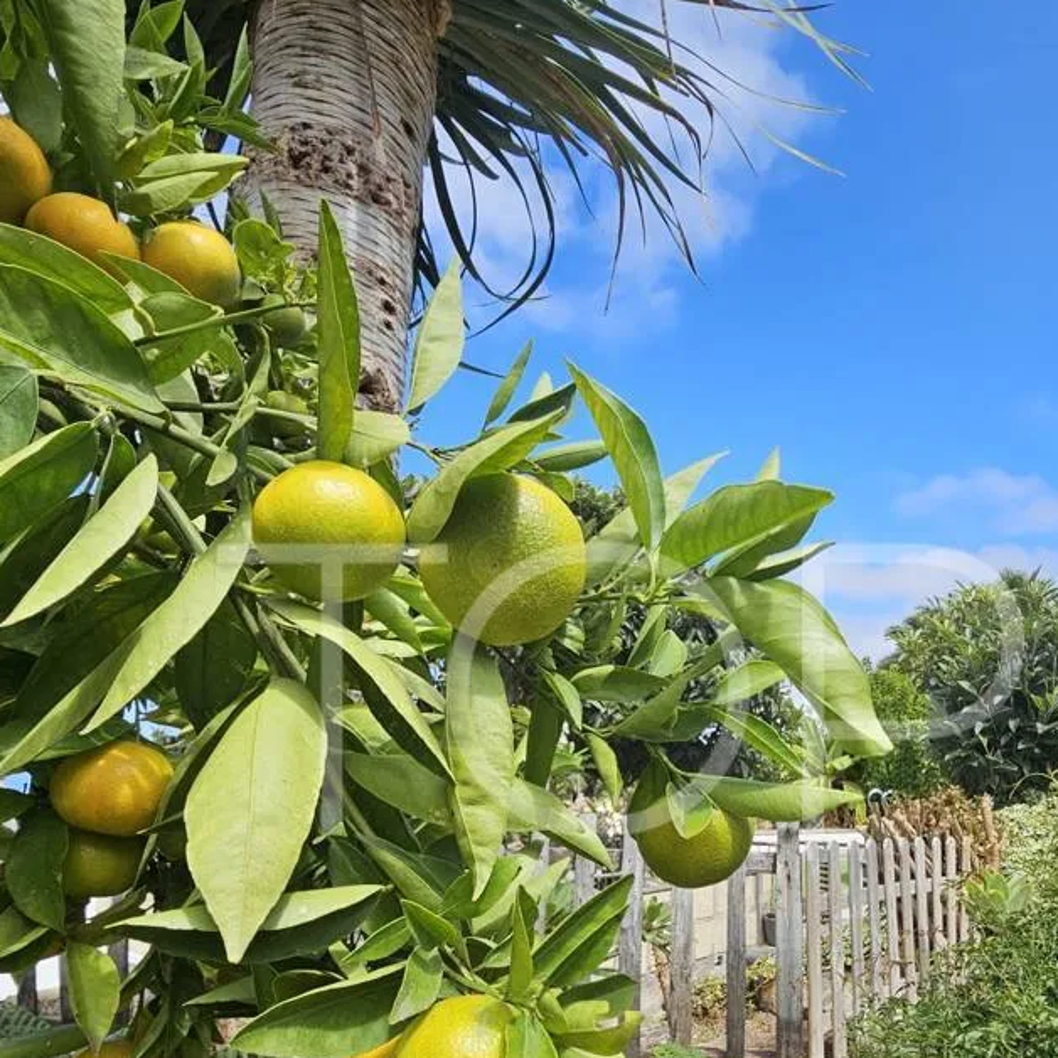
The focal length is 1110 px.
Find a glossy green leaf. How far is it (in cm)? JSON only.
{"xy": [255, 809], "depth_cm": 36.3}
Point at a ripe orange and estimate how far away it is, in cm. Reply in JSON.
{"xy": [506, 560], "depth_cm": 39.8}
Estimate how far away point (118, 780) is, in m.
0.437
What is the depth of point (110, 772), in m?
0.437
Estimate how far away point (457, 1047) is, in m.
0.389
